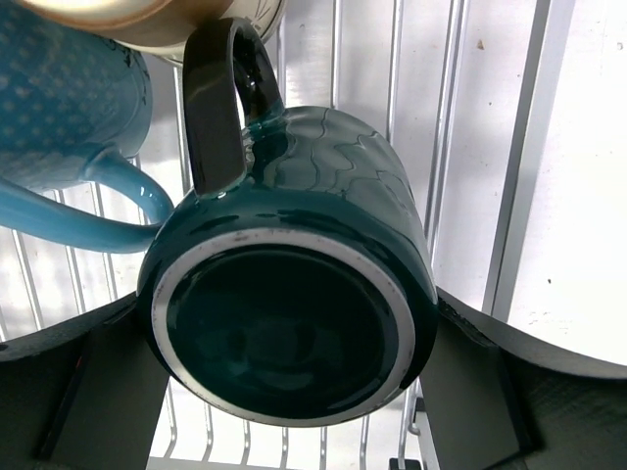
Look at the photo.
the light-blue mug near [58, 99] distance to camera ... 5 inches
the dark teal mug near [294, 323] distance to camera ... 4 inches
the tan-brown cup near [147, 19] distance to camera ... 4 inches
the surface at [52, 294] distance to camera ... 10 inches
